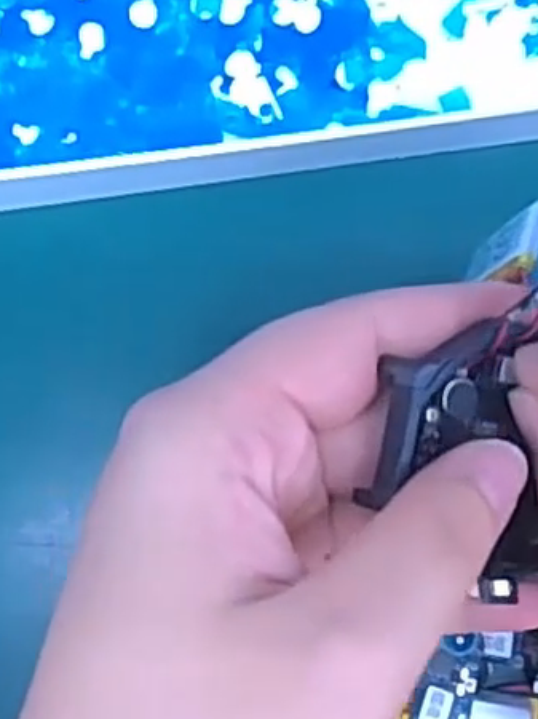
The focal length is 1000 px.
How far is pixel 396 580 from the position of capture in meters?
0.15

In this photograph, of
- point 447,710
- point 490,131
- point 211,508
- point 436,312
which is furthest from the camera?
point 490,131

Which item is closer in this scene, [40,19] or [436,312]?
[436,312]

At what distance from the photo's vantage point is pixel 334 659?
14.5cm

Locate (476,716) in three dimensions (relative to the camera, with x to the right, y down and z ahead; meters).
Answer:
(0.049, 0.085, 0.235)

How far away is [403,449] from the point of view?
17.8 centimetres

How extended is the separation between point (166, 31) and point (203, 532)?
0.15 metres

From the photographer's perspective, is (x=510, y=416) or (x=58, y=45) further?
(x=58, y=45)

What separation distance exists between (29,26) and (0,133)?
2.9 cm

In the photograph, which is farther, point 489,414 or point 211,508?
point 489,414

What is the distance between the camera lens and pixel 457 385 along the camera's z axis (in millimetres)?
187

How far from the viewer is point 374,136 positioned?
0.846 ft

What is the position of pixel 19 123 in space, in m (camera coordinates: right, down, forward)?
(-0.064, -0.060, 0.259)

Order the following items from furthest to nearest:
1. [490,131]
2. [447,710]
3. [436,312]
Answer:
[490,131]
[447,710]
[436,312]

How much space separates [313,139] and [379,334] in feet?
0.31

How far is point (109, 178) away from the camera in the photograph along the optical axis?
256mm

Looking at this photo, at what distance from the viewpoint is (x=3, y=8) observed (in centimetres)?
26.2

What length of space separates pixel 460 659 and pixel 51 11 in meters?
0.19

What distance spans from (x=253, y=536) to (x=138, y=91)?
14.3cm

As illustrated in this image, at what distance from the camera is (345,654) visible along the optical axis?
0.15 metres

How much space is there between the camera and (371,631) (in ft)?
0.49

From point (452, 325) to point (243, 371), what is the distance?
42mm

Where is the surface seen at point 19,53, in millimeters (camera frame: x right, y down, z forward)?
(-64, -78, 261)
